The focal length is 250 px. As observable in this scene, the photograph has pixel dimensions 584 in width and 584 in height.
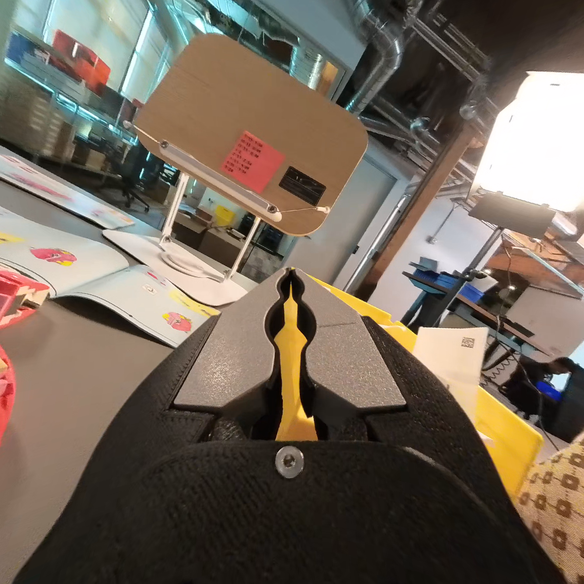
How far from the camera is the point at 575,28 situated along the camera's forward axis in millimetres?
1732

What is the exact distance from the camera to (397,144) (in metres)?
3.676

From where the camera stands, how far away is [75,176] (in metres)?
3.251

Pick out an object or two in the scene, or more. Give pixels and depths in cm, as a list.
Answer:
- larger model (15, 300): 16.2 cm
- yellow bin (505, 432): 22.1 cm

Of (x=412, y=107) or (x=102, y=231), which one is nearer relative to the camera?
(x=102, y=231)

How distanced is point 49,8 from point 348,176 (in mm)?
4813

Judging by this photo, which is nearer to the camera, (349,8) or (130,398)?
(130,398)

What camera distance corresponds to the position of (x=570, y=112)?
45.5cm

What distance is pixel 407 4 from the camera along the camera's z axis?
6.787 ft

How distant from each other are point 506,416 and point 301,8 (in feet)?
10.780

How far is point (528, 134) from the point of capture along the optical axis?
523mm

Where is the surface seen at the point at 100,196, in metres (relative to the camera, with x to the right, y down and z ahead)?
(-2.489, -1.249, 3.190)

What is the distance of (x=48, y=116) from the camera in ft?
8.768

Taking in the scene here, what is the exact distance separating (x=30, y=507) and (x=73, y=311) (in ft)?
0.495

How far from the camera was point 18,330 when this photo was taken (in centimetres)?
16.8

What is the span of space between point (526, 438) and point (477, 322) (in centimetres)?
224.7

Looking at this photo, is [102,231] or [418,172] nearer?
[102,231]

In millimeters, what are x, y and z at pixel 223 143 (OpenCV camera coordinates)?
(-111, -240, 397)
